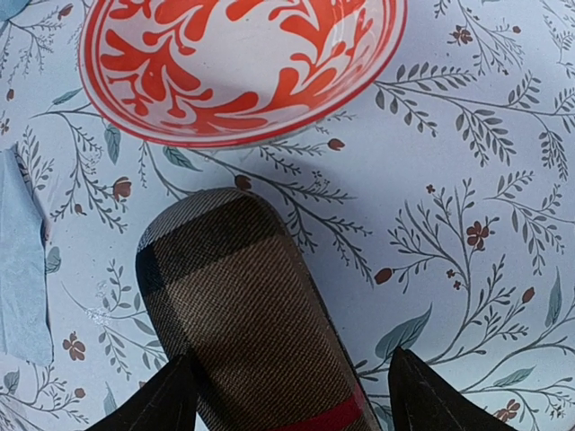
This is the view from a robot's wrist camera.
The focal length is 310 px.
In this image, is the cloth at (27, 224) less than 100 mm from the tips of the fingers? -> no
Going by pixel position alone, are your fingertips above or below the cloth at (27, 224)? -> below
